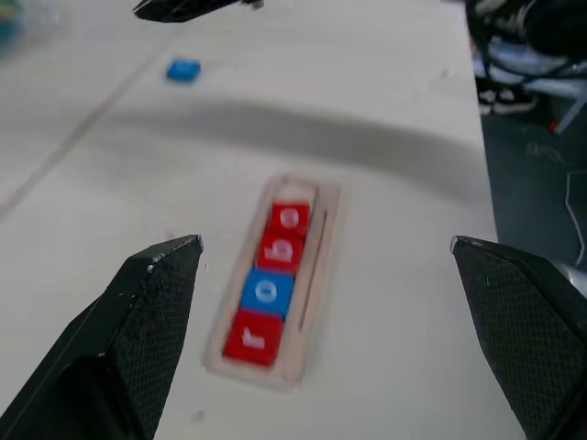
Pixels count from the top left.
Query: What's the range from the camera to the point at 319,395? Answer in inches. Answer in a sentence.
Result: The z-distance from the camera to the point at 319,395 is 8.3 inches.
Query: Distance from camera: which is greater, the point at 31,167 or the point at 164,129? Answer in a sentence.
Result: Of the point at 31,167 and the point at 164,129, the more remote from the camera is the point at 164,129.
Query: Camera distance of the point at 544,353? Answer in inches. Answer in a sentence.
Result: The picture puts the point at 544,353 at a depth of 2.6 inches.
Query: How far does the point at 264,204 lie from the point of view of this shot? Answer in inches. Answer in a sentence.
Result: In this image, the depth of the point at 264,204 is roughly 11.3 inches.
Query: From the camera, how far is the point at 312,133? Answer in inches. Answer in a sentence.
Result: The point at 312,133 sits 13.7 inches from the camera.
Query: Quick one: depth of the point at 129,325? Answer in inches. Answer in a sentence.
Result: Seen from the camera, the point at 129,325 lies at a depth of 2.5 inches.
